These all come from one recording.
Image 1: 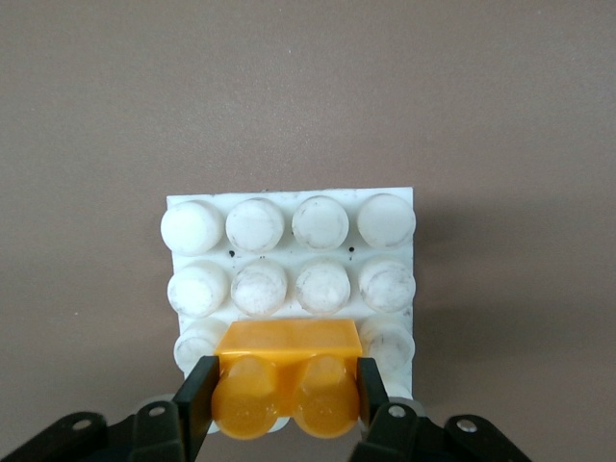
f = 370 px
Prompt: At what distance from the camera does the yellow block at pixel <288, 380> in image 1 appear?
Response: 15.2 centimeters

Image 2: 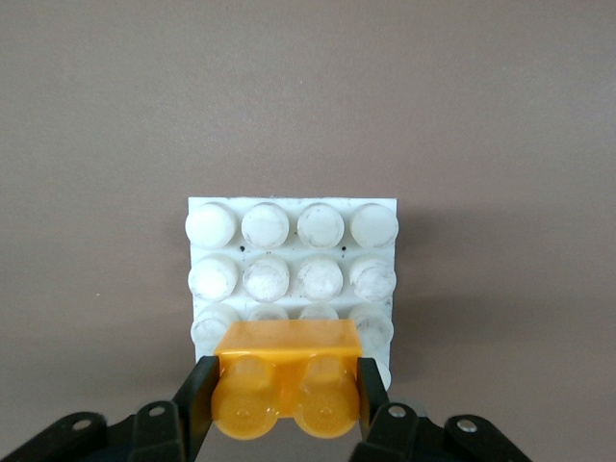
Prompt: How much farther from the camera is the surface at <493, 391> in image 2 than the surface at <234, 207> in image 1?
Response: 8.3 centimeters

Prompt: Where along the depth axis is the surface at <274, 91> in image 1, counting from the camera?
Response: 18.1 centimeters

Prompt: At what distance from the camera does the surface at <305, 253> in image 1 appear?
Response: 18.6 centimeters

